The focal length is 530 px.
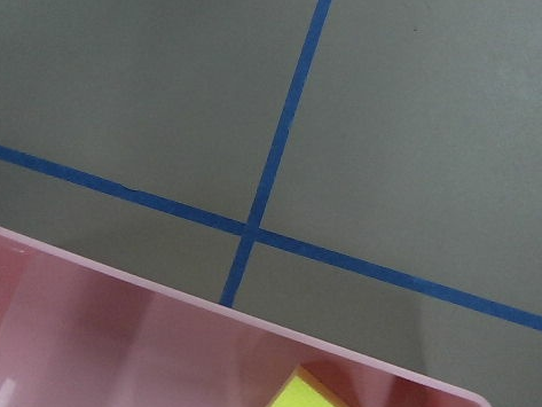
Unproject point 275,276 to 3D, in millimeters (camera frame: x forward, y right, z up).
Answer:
(381, 3, -53)

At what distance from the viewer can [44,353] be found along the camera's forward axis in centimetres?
37.9

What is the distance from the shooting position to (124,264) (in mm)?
390

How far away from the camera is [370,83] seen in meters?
0.40

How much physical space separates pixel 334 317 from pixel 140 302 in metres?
0.14

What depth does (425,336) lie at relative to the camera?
0.37 metres

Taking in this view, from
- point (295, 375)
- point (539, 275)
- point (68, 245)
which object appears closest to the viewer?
point (295, 375)

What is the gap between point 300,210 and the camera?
38.9 cm

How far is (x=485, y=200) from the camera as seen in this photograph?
38.0cm

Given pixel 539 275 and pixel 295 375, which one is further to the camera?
pixel 539 275

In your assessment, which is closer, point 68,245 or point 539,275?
point 539,275

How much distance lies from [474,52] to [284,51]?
0.15 metres

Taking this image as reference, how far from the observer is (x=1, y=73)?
0.42 m

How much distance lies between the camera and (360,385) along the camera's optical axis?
14.15 inches

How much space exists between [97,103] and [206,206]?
11.7 cm

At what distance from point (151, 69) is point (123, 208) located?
0.11 meters

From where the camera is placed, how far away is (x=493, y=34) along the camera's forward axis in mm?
402

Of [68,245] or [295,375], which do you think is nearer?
[295,375]

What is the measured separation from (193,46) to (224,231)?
0.482ft

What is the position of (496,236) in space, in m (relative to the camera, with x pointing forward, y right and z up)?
(0.375, 0.164, -0.024)

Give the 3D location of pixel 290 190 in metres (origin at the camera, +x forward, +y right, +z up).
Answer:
(0.392, 0.015, 0.009)

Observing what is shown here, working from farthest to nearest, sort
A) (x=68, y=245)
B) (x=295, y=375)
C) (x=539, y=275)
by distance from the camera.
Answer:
(x=68, y=245) → (x=539, y=275) → (x=295, y=375)

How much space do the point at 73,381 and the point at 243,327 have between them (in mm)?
124
